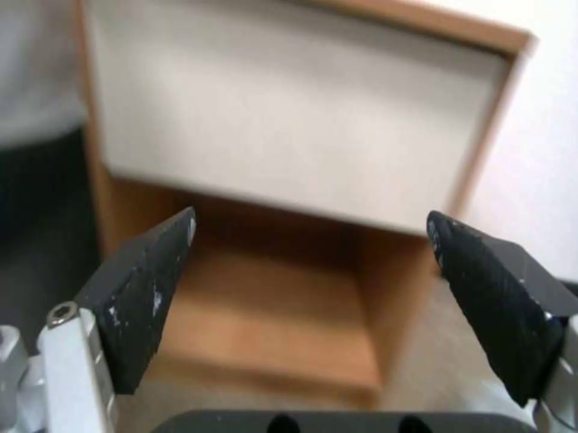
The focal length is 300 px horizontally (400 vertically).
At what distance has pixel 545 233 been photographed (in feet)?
2.19

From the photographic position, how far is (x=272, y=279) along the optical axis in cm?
58.7

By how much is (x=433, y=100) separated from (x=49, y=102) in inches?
13.60

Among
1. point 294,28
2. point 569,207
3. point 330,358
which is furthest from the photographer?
point 569,207

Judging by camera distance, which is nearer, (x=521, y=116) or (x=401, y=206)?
(x=401, y=206)

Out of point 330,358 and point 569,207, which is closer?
point 330,358

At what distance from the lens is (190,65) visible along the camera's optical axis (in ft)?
0.83

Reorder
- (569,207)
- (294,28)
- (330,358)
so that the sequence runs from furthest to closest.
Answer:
(569,207), (330,358), (294,28)

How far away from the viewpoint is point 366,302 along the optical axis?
579 mm

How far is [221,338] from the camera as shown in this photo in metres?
0.47

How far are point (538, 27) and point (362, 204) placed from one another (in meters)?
0.50

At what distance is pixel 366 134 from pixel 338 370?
1.023 ft

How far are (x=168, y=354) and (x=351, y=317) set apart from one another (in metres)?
0.32

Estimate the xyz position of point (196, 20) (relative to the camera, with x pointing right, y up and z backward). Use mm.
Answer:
(-75, 120, -239)

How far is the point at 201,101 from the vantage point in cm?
26.5

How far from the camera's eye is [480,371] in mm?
600

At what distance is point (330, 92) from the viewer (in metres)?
0.26

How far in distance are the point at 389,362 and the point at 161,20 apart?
44.8 centimetres

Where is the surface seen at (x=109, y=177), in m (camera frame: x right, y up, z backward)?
(-0.190, 0.031, -0.309)

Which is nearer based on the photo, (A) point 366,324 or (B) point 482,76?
(B) point 482,76

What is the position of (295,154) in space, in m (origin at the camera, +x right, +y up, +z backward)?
(0.007, 0.044, -0.282)

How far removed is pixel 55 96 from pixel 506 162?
75.4cm

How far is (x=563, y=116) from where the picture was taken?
1.875ft
